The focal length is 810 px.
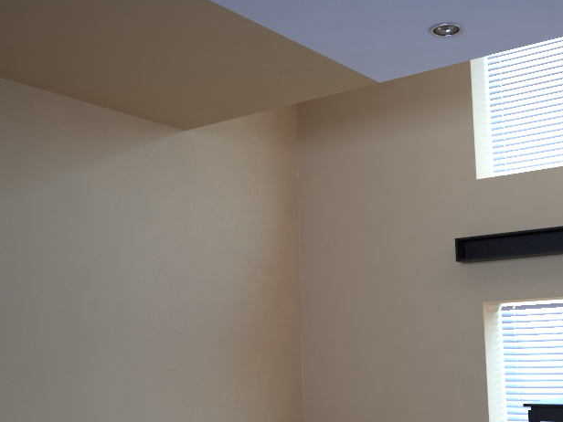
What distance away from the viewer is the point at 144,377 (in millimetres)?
6781

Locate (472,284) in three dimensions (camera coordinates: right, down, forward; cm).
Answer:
(175, 68, 733)

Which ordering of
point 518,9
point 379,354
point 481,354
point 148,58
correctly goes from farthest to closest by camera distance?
1. point 379,354
2. point 481,354
3. point 148,58
4. point 518,9

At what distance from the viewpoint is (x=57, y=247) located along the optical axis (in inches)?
248

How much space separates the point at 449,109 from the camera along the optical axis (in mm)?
7715

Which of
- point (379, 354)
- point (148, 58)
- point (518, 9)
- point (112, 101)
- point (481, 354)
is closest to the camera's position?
point (518, 9)

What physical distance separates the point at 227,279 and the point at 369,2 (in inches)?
141

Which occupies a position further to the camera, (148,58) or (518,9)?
(148,58)

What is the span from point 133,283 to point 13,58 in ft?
6.76

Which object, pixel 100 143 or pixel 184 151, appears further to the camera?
pixel 184 151

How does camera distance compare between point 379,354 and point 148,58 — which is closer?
point 148,58

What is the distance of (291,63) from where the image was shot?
230 inches

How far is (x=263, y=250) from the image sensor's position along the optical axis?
26.8ft

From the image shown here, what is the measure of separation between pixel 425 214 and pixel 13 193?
12.2 feet

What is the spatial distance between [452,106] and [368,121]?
958 mm

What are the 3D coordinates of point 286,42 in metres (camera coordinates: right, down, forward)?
(0.04, -1.12, 5.45)

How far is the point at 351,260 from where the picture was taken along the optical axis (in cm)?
820

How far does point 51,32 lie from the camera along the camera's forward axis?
5289 mm

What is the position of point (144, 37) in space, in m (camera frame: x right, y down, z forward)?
(-0.87, -1.11, 5.38)

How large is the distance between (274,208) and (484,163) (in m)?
2.20

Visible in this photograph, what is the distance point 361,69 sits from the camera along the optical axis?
235 inches

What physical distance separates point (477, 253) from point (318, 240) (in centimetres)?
185

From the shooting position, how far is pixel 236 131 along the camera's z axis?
8.08 metres
